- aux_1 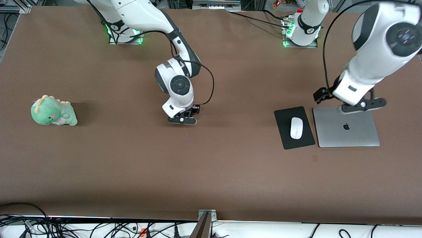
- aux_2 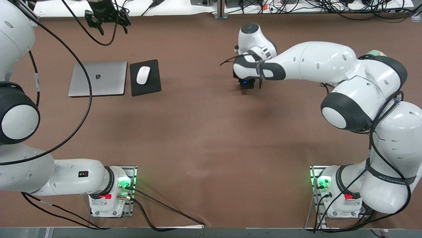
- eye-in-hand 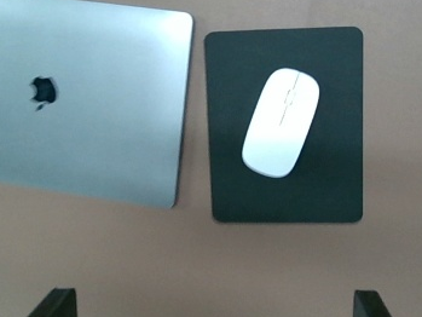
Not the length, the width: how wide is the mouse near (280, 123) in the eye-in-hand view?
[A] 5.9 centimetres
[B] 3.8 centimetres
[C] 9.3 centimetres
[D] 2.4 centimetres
A
